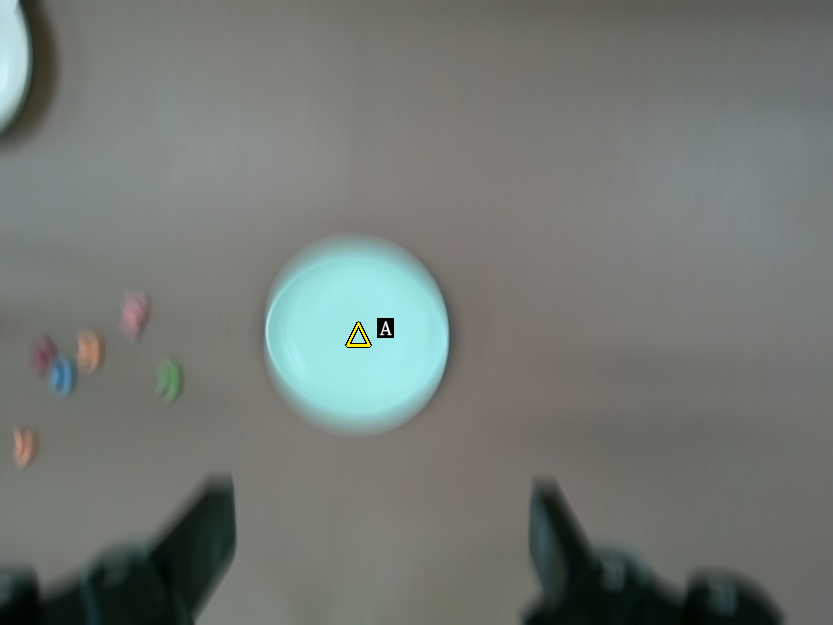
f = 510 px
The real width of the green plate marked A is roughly 20.0 cm.
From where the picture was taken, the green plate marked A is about 56.1 cm away.
